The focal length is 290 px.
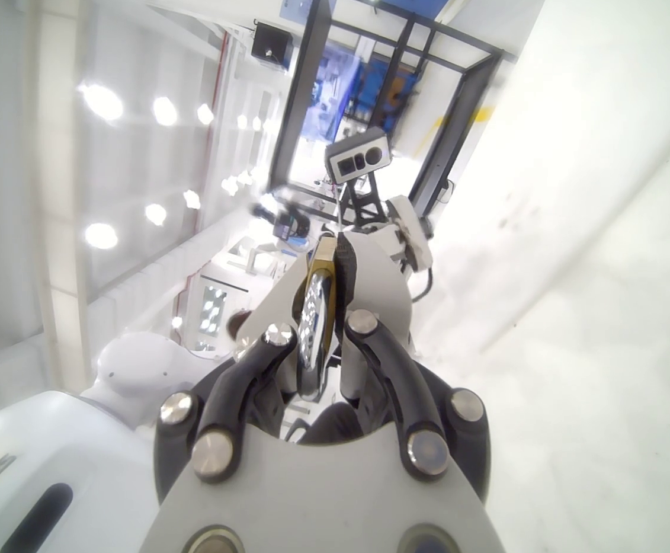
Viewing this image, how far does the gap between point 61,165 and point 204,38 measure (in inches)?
108.86

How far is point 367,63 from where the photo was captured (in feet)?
11.137

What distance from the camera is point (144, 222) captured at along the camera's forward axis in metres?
4.294

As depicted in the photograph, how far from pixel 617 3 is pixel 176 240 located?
5.952 m

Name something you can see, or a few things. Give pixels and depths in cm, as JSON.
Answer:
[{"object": "brass lock", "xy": [317, 292], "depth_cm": 10.4}]

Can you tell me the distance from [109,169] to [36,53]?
1.343 m

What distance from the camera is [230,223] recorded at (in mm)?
5936

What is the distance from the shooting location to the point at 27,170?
2752 millimetres

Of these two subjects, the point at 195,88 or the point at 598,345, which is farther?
the point at 195,88

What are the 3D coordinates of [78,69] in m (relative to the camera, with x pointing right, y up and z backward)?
(-2.653, 2.124, -2.595)

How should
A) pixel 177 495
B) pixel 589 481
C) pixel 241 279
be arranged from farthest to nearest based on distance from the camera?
pixel 241 279
pixel 589 481
pixel 177 495

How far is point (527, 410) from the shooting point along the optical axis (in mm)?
233

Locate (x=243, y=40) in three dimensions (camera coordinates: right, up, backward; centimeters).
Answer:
(-127.6, 329.2, -368.8)

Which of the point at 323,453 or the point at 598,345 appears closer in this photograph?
the point at 323,453

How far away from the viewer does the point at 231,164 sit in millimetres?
5379

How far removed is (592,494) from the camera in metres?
0.165

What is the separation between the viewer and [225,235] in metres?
5.867

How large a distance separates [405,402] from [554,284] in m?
0.242
